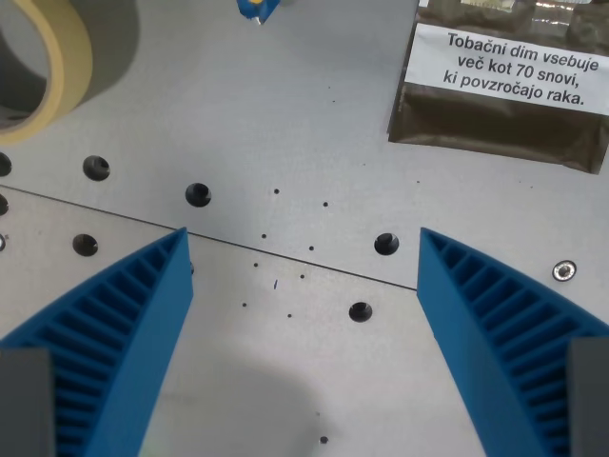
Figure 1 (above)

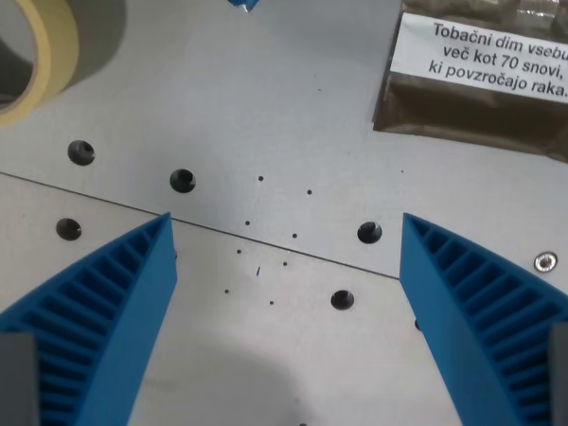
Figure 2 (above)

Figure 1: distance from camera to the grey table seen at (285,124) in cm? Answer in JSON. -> {"answer_cm": 38.3}
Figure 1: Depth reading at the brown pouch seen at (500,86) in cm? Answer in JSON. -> {"answer_cm": 36.9}
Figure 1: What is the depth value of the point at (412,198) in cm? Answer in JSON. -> {"answer_cm": 40.6}
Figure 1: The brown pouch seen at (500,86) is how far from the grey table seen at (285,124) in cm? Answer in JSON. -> {"answer_cm": 13.9}
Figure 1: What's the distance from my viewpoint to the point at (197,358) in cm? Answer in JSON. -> {"answer_cm": 46.4}
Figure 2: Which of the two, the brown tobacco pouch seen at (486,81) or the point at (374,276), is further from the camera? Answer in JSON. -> {"answer": "point at (374,276)"}
